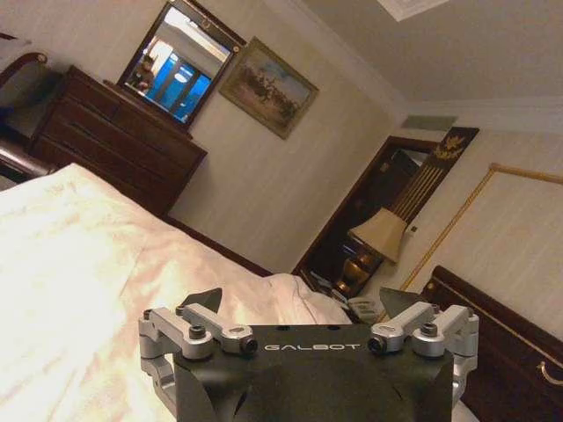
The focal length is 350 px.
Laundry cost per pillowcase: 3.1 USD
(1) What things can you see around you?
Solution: I can see a bed with white bedding, a dark wooden dresser, a mirror, a framed picture, a lamp, a doorway and my gripper.
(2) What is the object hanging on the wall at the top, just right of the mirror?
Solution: It is a framed picture.
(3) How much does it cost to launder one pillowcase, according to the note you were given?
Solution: Laundering one pillowcase costs 3.1 USD.
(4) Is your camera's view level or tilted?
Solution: Clearly tilted
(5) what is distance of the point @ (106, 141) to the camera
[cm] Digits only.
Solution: 263
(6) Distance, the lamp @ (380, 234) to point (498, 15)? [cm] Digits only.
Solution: 145
